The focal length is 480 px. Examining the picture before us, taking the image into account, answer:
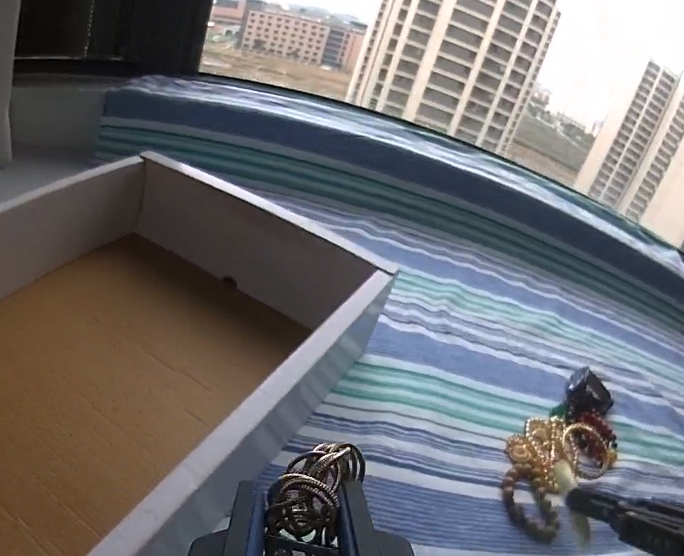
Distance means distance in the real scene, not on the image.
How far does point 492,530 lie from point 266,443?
0.208 metres

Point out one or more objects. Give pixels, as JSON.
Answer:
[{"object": "tangled bronze wire-link bracelet", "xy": [313, 481]}]

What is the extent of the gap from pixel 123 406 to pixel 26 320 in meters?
0.138

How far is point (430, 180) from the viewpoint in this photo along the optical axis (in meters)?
0.760

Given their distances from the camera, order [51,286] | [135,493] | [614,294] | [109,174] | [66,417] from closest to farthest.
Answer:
[135,493]
[66,417]
[51,286]
[109,174]
[614,294]

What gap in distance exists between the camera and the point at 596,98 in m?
0.844

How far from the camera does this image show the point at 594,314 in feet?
2.521

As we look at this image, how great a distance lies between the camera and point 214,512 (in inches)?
9.52

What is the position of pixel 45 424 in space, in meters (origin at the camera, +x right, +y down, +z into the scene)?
(-0.216, 0.099, 0.285)

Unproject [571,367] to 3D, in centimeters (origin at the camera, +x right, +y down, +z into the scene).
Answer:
(31.4, 10.8, 58.6)

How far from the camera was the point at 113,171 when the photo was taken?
443mm

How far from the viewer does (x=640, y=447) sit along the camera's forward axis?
496 millimetres

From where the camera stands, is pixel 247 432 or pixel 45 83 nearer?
pixel 247 432

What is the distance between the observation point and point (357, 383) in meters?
0.433

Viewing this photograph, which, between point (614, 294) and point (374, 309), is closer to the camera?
point (374, 309)

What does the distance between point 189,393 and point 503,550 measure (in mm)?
288

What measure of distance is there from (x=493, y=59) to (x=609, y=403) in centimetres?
63.8

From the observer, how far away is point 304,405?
0.333 m
